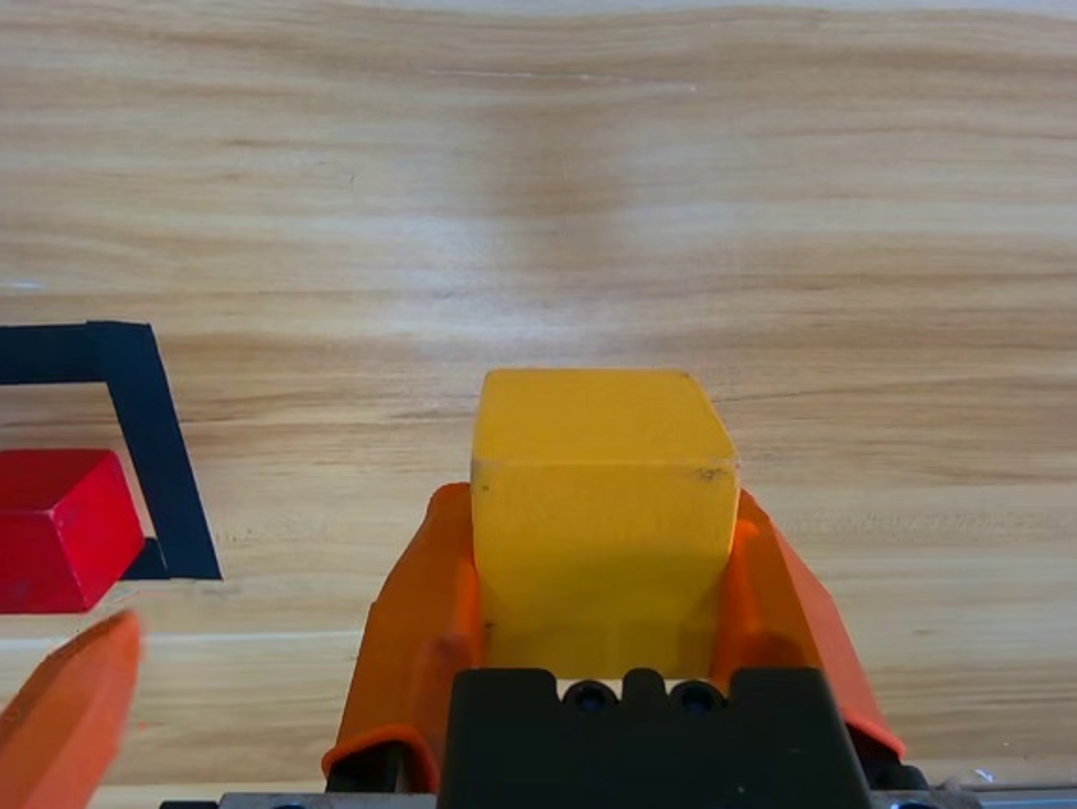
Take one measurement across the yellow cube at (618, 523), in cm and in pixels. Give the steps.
Physical span ≈ 4.0 cm
Edge pixels: (474, 523), (733, 523)
Apparent span = 733 - 474 = 259 px
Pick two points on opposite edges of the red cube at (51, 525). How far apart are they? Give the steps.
Physical span ≈ 5.5 cm
Edge pixels: (51, 450), (51, 612)
Apparent span = 612 - 450 = 162 px
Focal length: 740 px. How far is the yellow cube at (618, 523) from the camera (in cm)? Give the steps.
Distance from the camera = focal length * physical span / apparent span = 740 * 4.0 / 259 = 11.4 cm
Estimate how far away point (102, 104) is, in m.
0.199
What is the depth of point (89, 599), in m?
0.234
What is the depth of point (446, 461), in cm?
25.9
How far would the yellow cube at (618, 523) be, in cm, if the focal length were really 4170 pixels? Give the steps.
Distance from the camera = focal length * physical span / apparent span = 4170 * 4.0 / 259 = 64.4 cm
